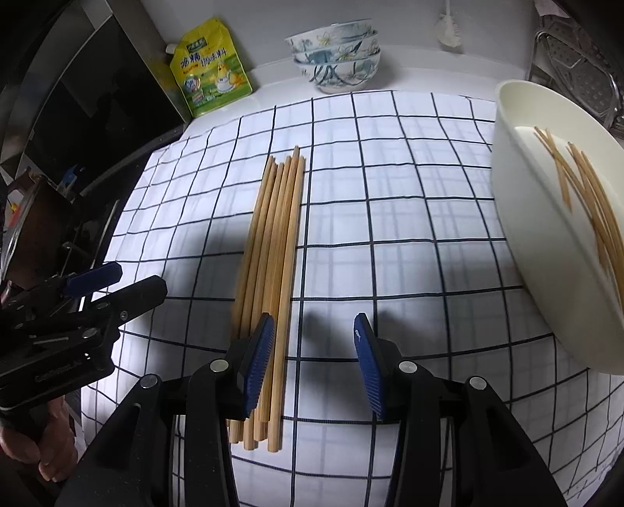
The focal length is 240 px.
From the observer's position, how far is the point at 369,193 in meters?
0.18

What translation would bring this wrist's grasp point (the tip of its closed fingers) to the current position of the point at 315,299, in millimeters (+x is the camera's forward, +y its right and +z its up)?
(28, 0, 14)

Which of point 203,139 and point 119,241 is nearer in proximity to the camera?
point 119,241

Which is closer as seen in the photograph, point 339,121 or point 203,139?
point 339,121

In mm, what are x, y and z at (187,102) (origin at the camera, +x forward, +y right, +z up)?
(327, -237, 307)

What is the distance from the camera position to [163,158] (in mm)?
283

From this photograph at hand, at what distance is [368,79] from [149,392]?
367mm

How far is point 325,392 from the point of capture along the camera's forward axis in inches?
5.15

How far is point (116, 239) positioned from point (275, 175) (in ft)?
0.76

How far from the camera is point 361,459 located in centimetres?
10.7

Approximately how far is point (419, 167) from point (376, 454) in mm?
222

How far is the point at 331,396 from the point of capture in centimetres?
12.9

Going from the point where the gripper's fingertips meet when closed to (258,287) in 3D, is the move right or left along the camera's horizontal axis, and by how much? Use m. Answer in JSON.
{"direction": "left", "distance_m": 0.040}

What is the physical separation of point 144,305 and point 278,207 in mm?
128

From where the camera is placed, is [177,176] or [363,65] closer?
[363,65]

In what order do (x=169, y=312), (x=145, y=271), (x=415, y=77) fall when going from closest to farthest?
(x=169, y=312), (x=145, y=271), (x=415, y=77)

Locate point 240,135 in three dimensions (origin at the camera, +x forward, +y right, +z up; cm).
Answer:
(25.4, -9.0, 16.1)

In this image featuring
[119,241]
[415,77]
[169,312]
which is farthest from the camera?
[415,77]

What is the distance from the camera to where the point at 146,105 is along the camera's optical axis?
276mm

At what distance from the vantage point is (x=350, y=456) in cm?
10.9

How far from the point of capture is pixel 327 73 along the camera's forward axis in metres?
0.22

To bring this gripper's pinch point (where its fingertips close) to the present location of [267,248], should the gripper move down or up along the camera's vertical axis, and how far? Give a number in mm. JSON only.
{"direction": "up", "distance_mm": 50}

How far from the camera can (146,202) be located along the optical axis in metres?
0.26

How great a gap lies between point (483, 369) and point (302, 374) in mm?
117

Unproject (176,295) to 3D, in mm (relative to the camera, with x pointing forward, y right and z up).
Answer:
(186, -120, -26)

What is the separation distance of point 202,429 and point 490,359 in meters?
0.16

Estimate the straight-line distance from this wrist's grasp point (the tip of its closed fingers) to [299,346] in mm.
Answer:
25
